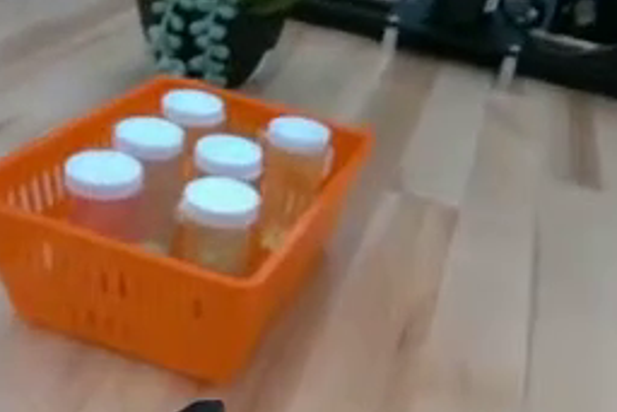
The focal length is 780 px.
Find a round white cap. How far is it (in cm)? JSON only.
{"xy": [150, 136], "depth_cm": 30.6}
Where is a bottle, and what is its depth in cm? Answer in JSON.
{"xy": [220, 206], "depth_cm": 27.2}
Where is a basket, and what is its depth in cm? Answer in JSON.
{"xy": [128, 299], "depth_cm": 26.7}
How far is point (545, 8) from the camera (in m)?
0.697
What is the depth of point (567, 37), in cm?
72.6
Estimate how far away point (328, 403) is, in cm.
29.2
